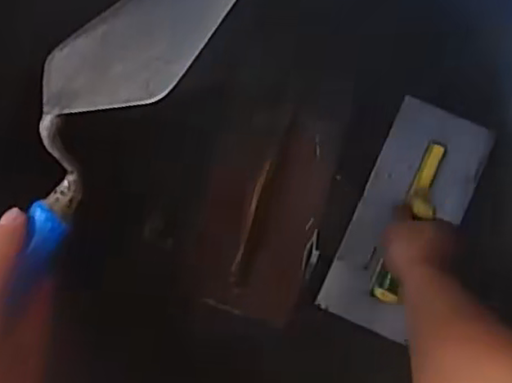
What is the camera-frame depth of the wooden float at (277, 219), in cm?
77.1
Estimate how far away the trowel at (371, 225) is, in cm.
71.6
